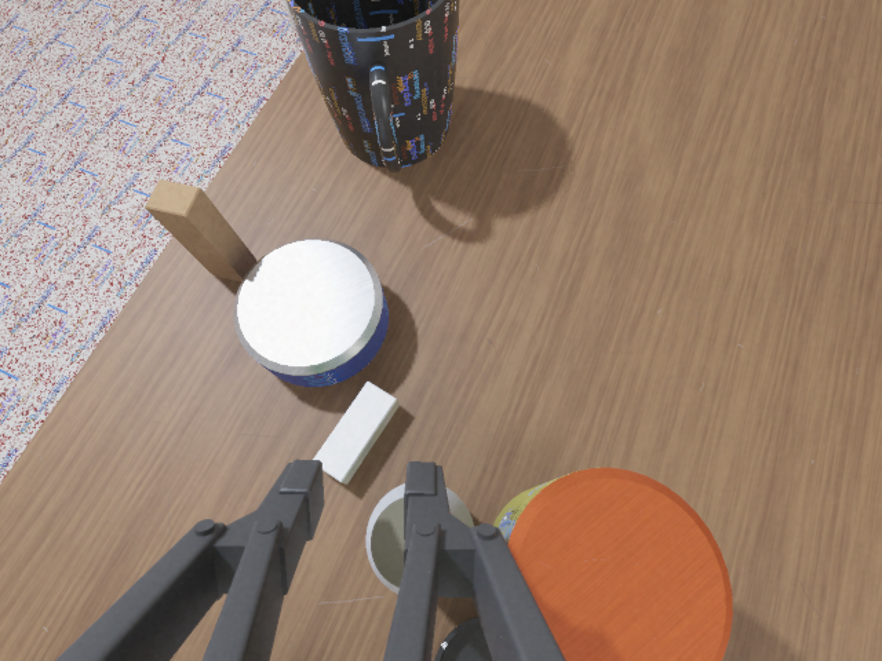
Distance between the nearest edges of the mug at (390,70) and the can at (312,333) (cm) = 5.2
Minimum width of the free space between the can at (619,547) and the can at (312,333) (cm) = 11.1
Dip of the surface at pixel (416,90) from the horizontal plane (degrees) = 87
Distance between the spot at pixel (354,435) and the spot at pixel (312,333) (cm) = 6.0
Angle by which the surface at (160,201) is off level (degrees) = 2
